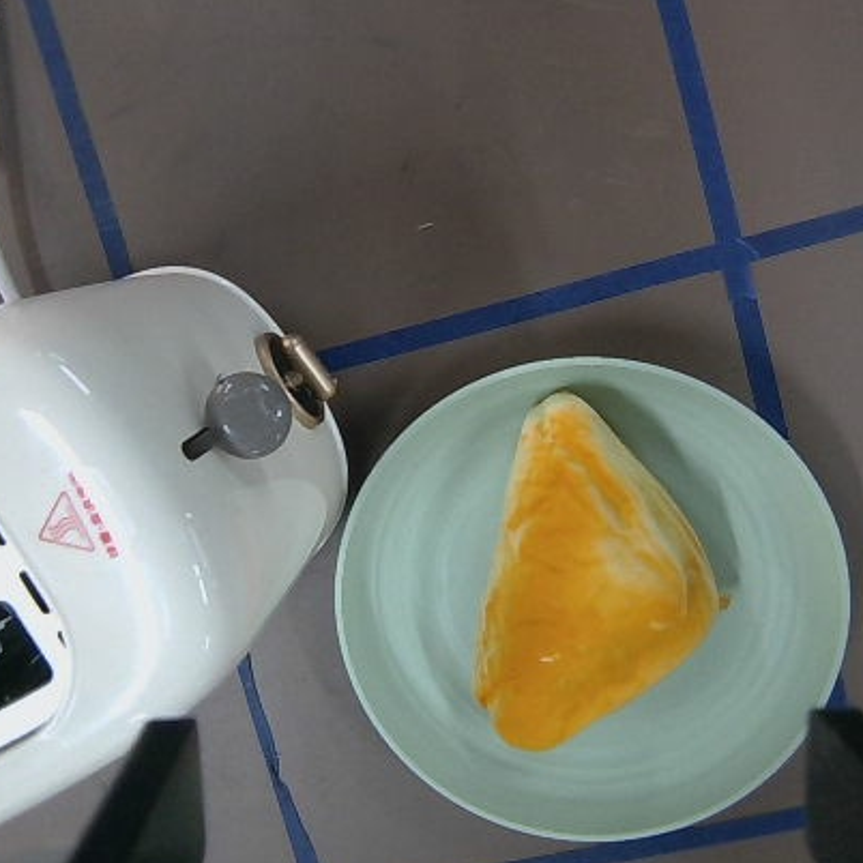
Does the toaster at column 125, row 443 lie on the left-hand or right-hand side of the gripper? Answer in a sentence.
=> With respect to the fingers, the toaster at column 125, row 443 is located on the left.
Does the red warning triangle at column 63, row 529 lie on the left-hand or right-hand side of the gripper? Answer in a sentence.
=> With respect to the fingers, the red warning triangle at column 63, row 529 is located on the left.
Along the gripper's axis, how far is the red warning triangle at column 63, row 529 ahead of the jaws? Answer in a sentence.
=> Projected onto the approach axis, the distance from the fingertips to the red warning triangle at column 63, row 529 comes to 9.8 cm.
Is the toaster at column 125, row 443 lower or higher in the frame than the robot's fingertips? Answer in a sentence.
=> In the frame, the toaster at column 125, row 443 appears higher than the robot's fingertips.
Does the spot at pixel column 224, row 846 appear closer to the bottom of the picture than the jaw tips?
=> Yes.
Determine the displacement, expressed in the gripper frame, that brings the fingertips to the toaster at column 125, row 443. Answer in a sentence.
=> Measured from the fingertips in the tool frame, the toaster at column 125, row 443 lies 8.8 cm to the left, 2.9 cm up and 10.0 cm forward.
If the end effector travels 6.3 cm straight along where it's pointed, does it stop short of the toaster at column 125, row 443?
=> Yes
